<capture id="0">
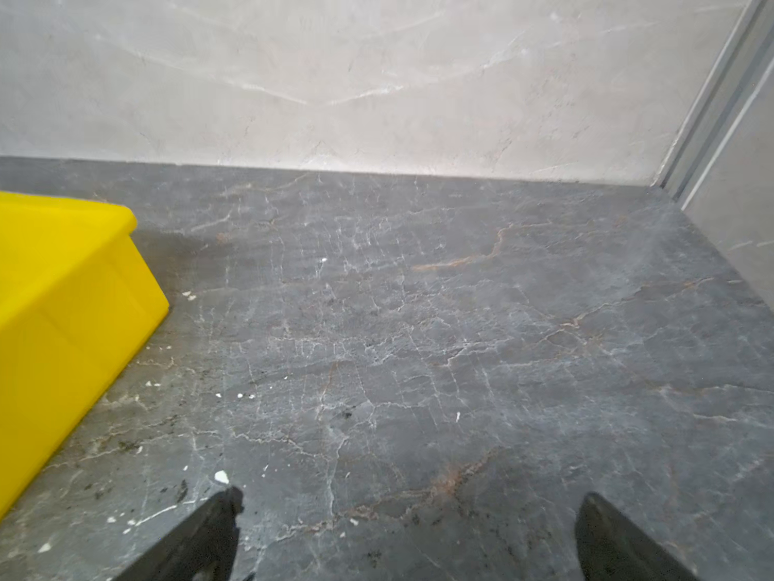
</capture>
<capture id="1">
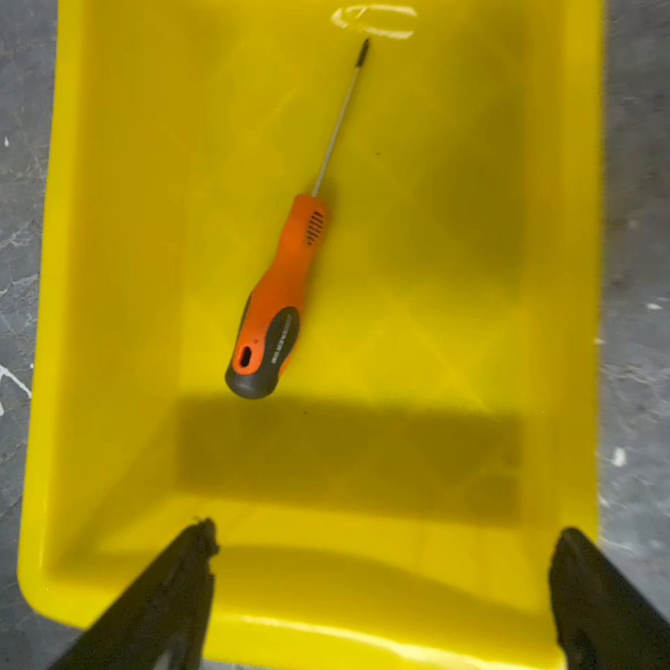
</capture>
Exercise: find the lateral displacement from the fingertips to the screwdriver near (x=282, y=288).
left: 4.3 cm

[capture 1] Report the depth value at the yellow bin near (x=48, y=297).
15.5 cm

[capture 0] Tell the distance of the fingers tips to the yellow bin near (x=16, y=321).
19.7 cm

